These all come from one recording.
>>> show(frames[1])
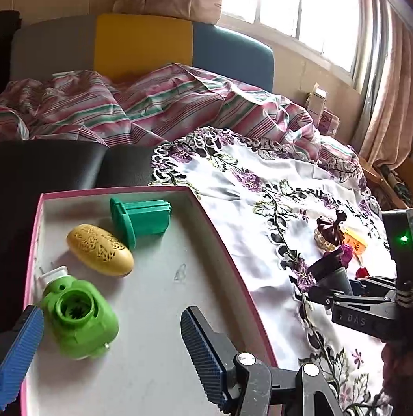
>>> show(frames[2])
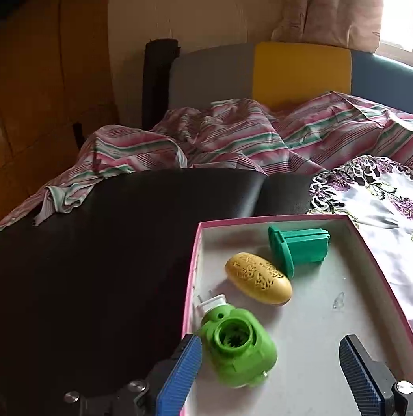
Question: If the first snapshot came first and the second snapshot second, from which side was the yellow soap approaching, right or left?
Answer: left

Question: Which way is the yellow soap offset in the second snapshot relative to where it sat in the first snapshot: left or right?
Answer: right

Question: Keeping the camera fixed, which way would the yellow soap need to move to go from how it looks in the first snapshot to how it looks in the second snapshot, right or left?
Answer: right

